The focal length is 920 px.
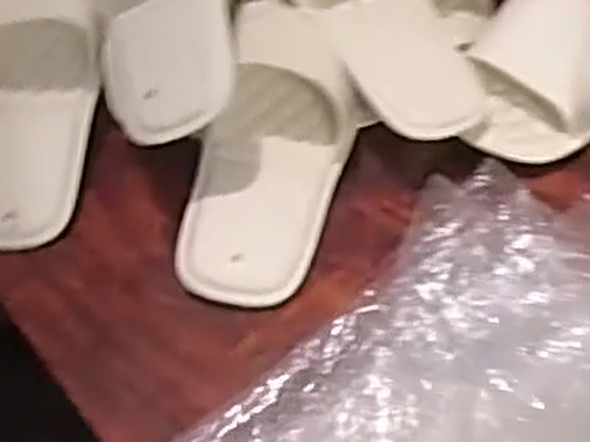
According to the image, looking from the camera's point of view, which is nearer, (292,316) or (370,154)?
(292,316)

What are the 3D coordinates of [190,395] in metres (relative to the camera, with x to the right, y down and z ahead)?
(-0.060, 0.100, 0.533)

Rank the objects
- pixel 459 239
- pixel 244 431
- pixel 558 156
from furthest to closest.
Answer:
pixel 558 156 > pixel 459 239 > pixel 244 431

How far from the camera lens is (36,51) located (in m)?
0.648

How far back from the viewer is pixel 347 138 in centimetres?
60.3

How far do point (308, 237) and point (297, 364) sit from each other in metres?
0.112

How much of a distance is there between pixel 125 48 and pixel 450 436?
32.3cm

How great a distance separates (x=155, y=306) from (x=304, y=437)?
139 mm

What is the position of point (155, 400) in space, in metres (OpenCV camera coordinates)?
(-0.079, 0.102, 0.530)

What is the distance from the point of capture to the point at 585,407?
49.1cm

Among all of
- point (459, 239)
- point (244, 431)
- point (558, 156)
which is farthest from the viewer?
point (558, 156)

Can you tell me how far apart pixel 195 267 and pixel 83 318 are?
0.240ft

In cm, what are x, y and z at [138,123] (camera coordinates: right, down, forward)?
(-9.6, -6.0, 56.6)

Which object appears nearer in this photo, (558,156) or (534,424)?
(534,424)

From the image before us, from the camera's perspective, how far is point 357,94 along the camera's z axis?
0.597m

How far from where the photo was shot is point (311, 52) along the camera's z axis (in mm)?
599

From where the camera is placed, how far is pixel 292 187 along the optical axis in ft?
1.958

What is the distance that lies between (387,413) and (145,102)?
0.788ft

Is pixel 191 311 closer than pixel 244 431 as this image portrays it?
No

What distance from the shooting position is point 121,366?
54.2cm

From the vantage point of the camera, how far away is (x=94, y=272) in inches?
22.92

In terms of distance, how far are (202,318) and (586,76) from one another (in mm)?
300

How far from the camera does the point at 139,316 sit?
1.853 ft
